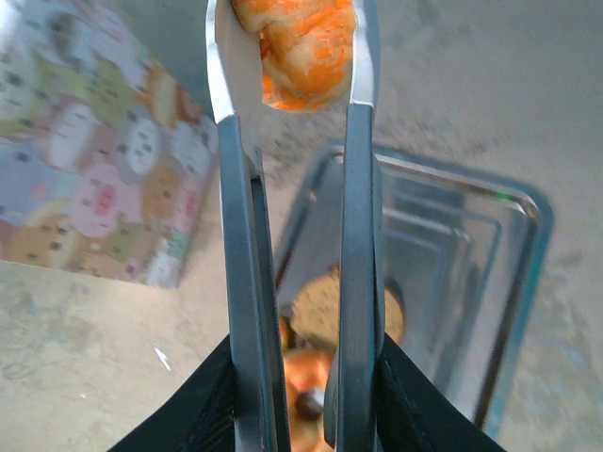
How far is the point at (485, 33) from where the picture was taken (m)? 0.436 metres
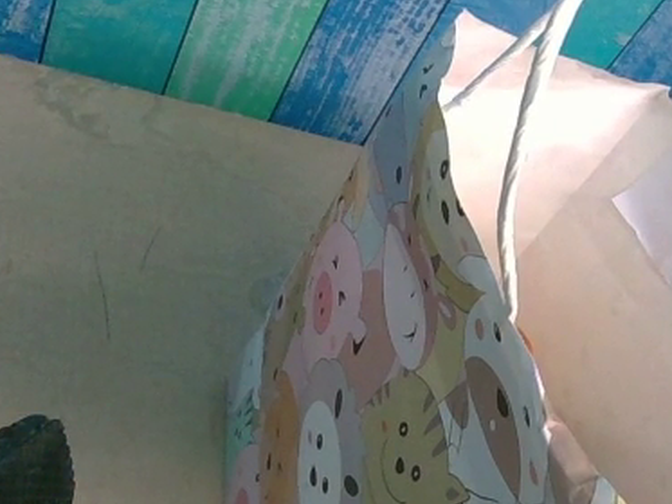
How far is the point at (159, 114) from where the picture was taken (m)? 0.551 metres
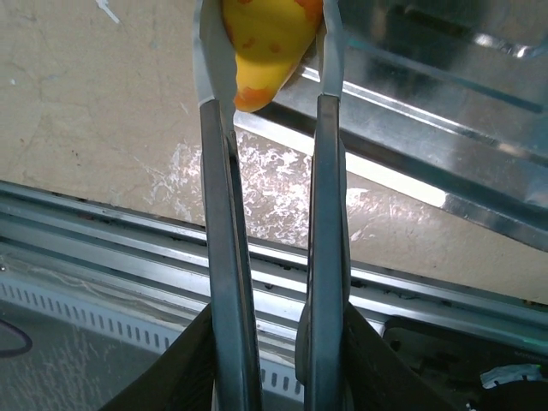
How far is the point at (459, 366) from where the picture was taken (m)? 0.237 metres
